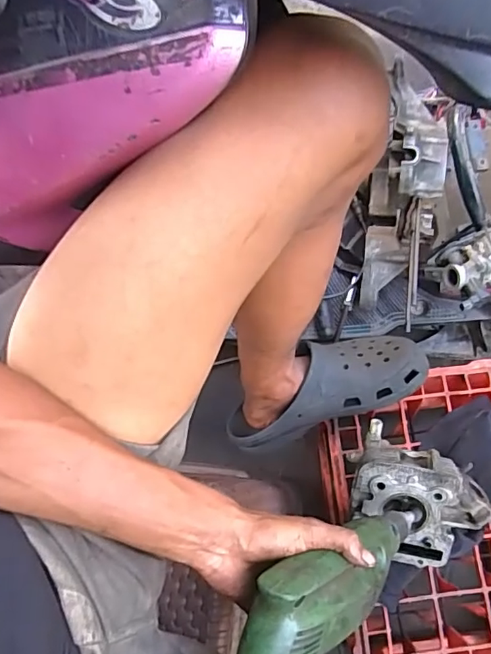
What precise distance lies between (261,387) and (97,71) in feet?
1.244

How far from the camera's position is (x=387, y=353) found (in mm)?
666

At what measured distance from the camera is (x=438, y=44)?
26.3cm

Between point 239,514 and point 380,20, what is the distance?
12.26 inches

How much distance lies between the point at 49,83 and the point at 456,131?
60.9 cm

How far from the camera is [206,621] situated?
0.440m

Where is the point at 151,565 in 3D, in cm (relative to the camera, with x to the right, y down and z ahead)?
(-7.4, 18.9, 40.4)

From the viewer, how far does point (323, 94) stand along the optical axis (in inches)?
12.19

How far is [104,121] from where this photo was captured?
31.9 cm

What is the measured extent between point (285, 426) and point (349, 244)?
1.248ft

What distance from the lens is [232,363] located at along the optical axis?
998 millimetres

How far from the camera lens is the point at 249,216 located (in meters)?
0.329

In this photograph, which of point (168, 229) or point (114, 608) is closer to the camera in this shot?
point (168, 229)

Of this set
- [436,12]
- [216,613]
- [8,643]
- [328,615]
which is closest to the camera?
[436,12]

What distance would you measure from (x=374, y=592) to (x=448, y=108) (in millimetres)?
673

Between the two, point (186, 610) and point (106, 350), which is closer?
point (106, 350)

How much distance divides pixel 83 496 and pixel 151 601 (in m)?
0.112

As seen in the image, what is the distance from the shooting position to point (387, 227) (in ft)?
2.810

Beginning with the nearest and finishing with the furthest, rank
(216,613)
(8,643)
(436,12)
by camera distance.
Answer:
(436,12) → (8,643) → (216,613)

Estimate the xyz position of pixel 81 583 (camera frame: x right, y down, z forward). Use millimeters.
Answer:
(-110, 174, 350)

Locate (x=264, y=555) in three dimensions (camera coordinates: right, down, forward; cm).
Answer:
(1.3, 16.9, 37.0)

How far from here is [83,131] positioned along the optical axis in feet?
1.067
